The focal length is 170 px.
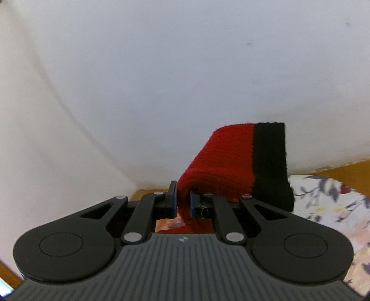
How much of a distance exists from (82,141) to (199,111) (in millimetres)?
622

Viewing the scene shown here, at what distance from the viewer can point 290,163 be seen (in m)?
0.304

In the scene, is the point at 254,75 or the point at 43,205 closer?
the point at 254,75

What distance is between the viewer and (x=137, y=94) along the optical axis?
0.385 metres

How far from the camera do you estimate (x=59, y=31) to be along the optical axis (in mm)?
287

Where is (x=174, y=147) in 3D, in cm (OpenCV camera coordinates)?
(-3.0, 0.4, 47.0)

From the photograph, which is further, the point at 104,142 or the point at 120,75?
the point at 104,142

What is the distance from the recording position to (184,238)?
5.5 centimetres

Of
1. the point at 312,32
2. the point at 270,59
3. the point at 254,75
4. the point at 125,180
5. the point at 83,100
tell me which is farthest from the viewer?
the point at 125,180

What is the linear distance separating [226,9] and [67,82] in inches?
21.28

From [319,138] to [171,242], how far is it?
0.998 ft

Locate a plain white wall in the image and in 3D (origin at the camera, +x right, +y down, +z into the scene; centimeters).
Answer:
[185, 69], at (-0.1, -13.4, 28.4)

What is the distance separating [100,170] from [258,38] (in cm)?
78.2

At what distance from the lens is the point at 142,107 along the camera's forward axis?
0.412 metres

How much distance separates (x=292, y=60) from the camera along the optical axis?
186 mm

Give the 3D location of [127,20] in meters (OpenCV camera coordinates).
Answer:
(-0.104, -0.223, 0.236)

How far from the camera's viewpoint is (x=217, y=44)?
22.6 cm

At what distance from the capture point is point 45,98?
52.7cm
